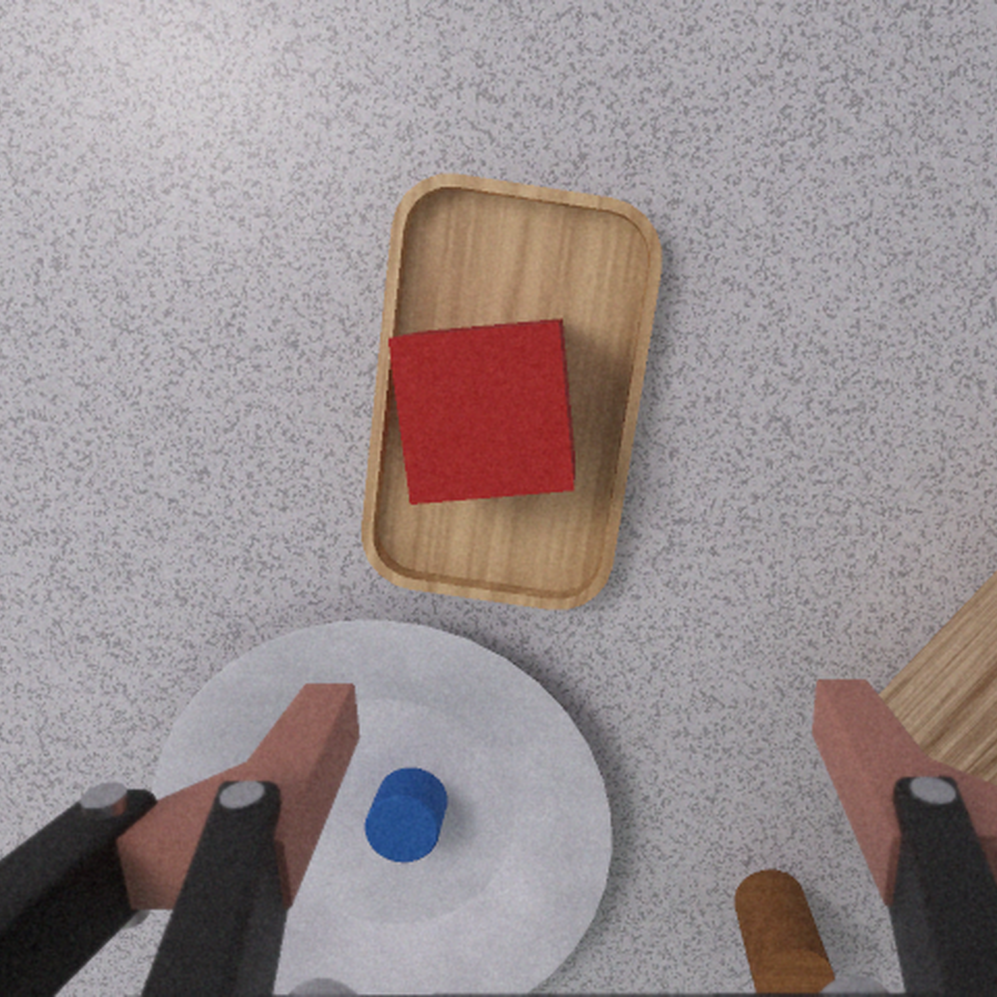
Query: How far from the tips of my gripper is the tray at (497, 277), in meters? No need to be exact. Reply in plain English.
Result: Estimated at 0.22m.
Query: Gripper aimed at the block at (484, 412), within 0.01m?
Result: No
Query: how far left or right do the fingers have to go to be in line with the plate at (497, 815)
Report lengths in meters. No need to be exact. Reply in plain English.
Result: My estimate is 0.03m to the left.
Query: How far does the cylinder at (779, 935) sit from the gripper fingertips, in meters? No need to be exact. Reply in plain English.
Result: The cylinder at (779, 935) is 0.25m away.
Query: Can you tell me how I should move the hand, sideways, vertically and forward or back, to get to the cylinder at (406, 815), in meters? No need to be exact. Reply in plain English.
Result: The cylinder at (406, 815) is 0.06m to the left, 0.15m down and 0.17m forward.
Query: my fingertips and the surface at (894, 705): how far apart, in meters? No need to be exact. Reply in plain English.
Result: Approximately 0.24m.
